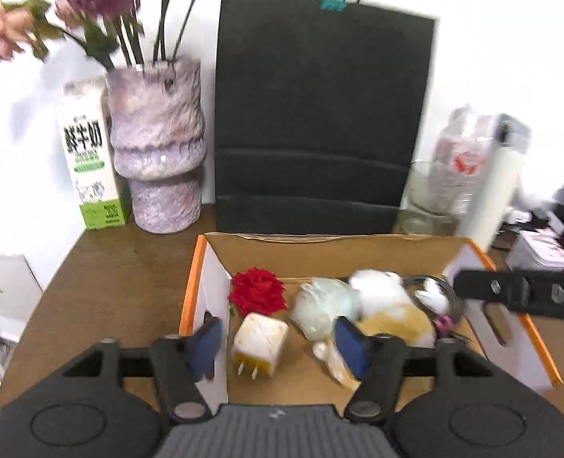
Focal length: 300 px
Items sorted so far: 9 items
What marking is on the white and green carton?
black Chinese characters
does the box seen at (197, 277) exceed 10 centimeters in distance from the camera
Yes or no?
yes
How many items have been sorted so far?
9 items
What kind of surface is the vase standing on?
a brown tabletop
I'm wondering how far the spot at (308, 9) is from the box seen at (197, 277).
Estimated: 30.1 centimeters.
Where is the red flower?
in the open cardboard box
